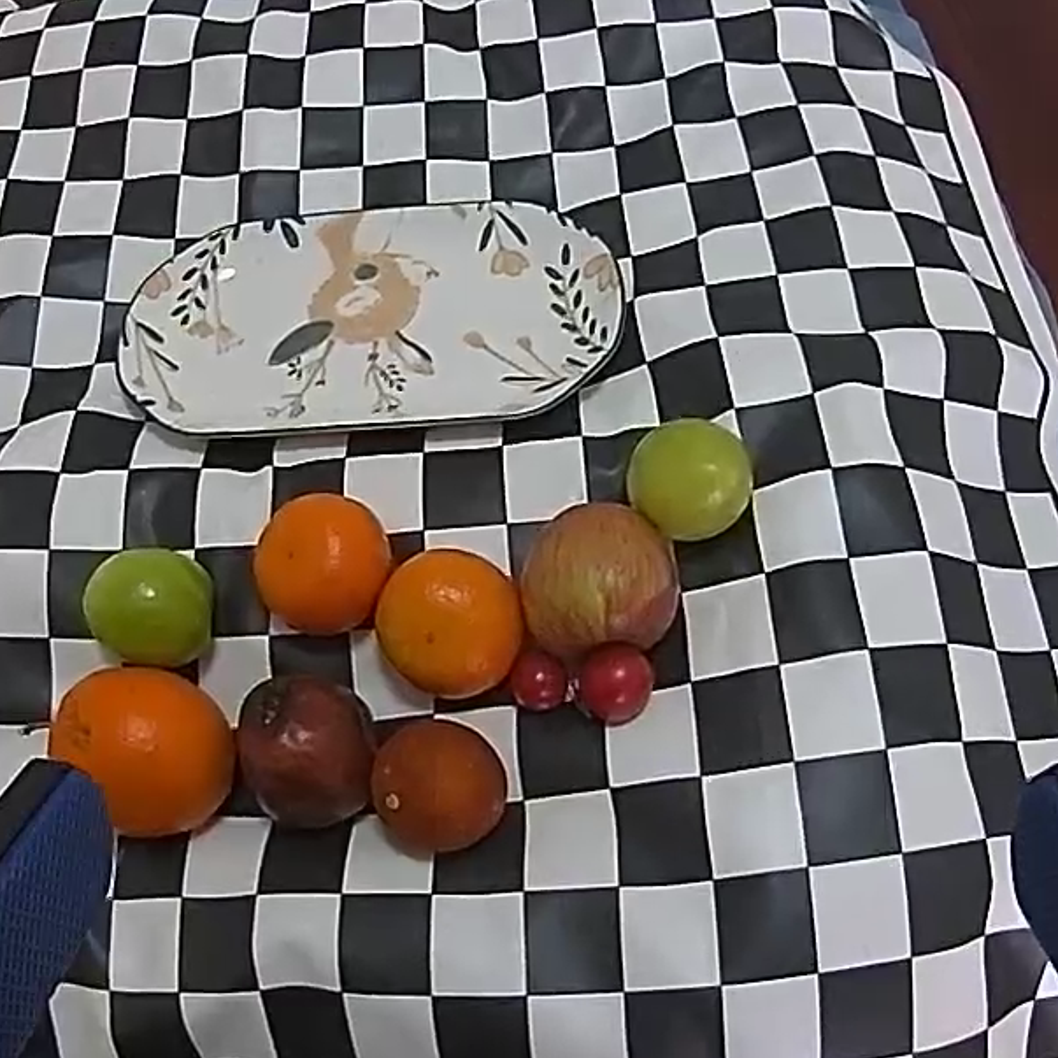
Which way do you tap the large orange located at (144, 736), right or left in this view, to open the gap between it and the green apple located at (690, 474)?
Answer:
Left.
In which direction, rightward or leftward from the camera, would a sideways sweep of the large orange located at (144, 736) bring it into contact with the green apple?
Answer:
Rightward.
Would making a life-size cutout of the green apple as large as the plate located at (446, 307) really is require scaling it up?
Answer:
Yes.
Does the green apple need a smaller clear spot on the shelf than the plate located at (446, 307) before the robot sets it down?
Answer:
Yes.
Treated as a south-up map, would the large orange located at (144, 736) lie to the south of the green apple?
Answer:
No.
